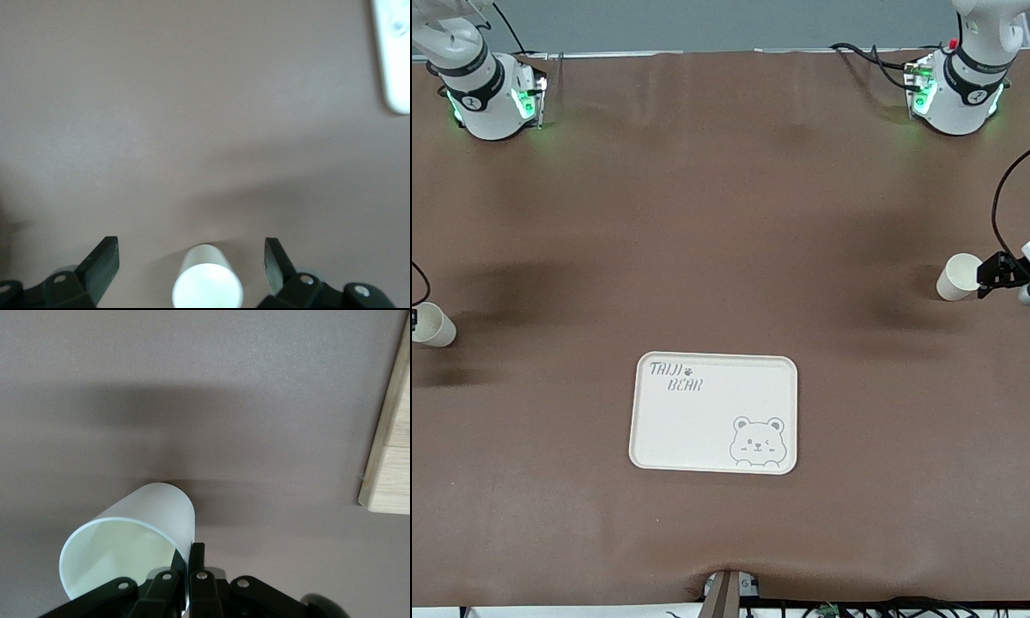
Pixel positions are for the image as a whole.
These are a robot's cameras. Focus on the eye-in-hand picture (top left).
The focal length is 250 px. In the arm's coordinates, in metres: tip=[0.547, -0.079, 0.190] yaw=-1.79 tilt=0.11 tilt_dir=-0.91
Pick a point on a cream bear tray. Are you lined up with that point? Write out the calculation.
Cream bear tray: pixel (394, 58)
Going straight down, the gripper lands at: (191, 199)
Gap right in the image ≈ 0.309 m
Gap up in the image ≈ 0.202 m
Image right, in the arm's axes = (cos(yaw), sin(yaw)) = (cos(-1.79), sin(-1.79)) = (-0.217, -0.976)
Image up, in the arm's axes = (-sin(yaw), cos(yaw)) = (0.976, -0.217)
Move = gap right × image right + gap up × image up = 0.309 × (-0.217, -0.976) + 0.202 × (0.976, -0.217) = (0.130, -0.345) m
New position = tip + move = (0.547, -0.079) + (0.130, -0.345) = (0.677, -0.424) m
Distance to move = √(0.130² + (-0.345)²) = 0.369 m
Lined up (within 0.02 m)? 0.369 ≥ 0.02, so no
